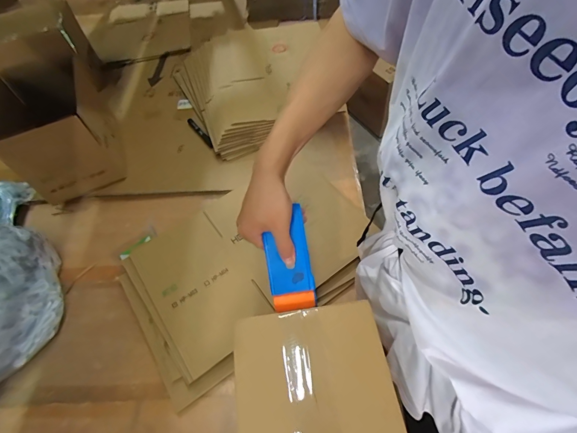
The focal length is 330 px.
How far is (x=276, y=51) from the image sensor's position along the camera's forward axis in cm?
95.8

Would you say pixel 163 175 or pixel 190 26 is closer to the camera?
pixel 163 175

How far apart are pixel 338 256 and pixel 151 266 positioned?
36.6 cm

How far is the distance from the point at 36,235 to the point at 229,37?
0.793m

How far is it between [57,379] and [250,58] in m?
0.883

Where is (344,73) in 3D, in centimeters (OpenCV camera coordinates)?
(6.9, -17.6, 40.4)

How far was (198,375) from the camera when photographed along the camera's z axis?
1.779ft

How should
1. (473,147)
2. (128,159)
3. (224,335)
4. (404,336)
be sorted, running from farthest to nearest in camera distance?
1. (128,159)
2. (224,335)
3. (404,336)
4. (473,147)

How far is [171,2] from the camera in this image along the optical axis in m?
1.340

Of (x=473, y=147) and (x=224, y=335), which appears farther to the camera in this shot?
(x=224, y=335)

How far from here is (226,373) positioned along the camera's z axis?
1.832 ft

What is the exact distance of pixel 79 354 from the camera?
59.9 cm

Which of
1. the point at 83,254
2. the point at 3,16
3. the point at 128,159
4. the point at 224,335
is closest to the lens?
the point at 224,335

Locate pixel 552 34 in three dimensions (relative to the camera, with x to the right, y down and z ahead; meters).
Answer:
(0.127, -0.088, 0.158)

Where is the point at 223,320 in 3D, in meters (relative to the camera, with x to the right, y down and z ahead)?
(-0.116, 0.185, 0.589)

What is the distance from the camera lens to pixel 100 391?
1.843 ft

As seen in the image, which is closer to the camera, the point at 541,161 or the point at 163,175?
the point at 541,161

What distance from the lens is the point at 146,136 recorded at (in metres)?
0.865

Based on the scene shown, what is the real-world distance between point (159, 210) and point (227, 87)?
38.3 cm

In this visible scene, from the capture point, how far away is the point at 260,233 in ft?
1.404

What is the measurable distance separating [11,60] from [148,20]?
1.812ft

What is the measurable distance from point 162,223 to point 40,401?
367 mm

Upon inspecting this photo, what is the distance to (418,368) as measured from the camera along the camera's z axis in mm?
389
